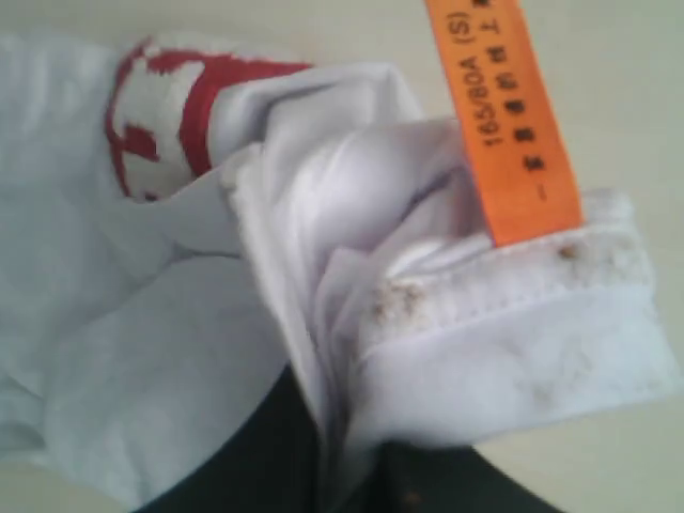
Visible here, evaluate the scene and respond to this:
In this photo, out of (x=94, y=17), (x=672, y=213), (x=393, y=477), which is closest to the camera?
(x=393, y=477)

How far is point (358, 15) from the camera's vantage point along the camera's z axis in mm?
201

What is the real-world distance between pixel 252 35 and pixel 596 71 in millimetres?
131

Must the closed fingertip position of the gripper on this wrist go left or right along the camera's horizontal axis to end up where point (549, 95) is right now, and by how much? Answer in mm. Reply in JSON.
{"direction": "right", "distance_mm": 71}

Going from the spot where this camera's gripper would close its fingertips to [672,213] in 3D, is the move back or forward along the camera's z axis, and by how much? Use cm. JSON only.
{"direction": "forward", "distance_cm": 4.8}

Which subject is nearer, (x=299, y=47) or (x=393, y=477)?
(x=393, y=477)

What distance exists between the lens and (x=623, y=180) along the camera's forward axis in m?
0.172

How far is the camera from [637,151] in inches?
6.71

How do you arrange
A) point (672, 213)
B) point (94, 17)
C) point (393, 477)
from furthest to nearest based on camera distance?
point (94, 17) > point (672, 213) > point (393, 477)

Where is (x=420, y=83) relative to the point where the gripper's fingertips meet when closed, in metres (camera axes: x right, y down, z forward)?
(0.030, -0.088, 0.074)

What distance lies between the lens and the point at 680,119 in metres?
0.166

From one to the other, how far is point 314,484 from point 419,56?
0.532 feet

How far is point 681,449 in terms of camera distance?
0.170 meters

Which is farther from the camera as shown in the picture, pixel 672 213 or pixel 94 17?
pixel 94 17

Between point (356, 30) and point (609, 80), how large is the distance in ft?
0.298

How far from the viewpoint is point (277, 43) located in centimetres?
21.5

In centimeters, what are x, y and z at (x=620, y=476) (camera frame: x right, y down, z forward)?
(9.3, 8.0, 17.7)

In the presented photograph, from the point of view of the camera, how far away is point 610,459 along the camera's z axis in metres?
0.178

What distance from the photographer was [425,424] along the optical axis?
77 millimetres

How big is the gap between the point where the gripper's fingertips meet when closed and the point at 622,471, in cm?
11.9

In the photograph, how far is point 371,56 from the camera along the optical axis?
200mm

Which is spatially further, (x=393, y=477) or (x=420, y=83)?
(x=420, y=83)

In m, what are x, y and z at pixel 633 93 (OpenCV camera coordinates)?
(0.093, -0.045, 0.170)

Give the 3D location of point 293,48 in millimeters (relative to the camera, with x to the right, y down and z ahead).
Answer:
(-19, -75, 212)

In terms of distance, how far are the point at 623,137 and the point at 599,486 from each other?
0.117 m

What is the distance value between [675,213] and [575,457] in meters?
0.088
